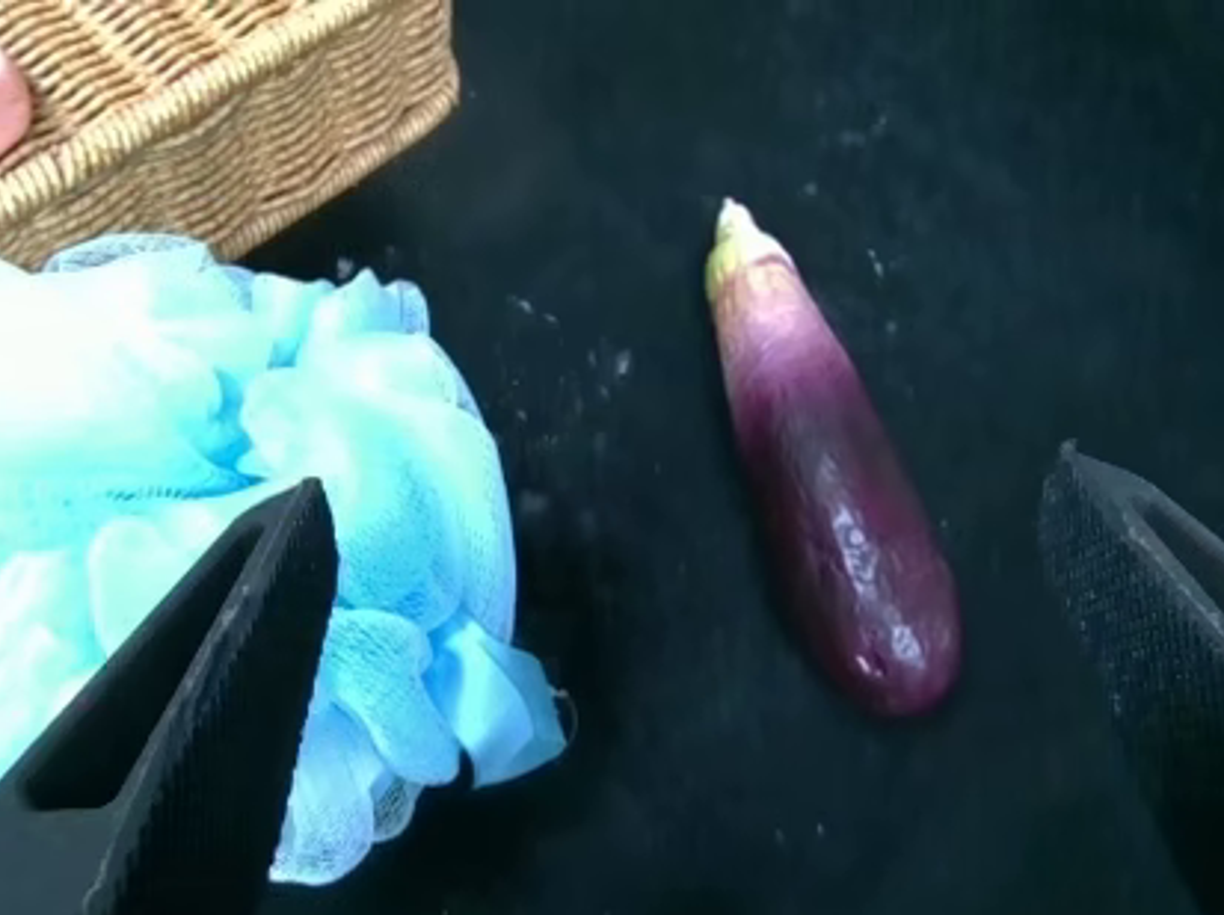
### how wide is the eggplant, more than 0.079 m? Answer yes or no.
No.

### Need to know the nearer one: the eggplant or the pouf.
The pouf is in front.

